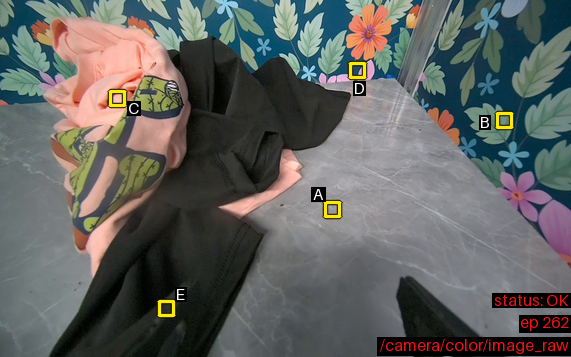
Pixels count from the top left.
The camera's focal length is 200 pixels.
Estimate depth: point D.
43.4 centimetres.
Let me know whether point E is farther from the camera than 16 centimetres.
No.
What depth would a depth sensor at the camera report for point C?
20.9 centimetres.
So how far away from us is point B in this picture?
27.6 centimetres.
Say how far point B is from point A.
27.8 centimetres.
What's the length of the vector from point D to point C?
41.3 centimetres.
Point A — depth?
21.4 centimetres.
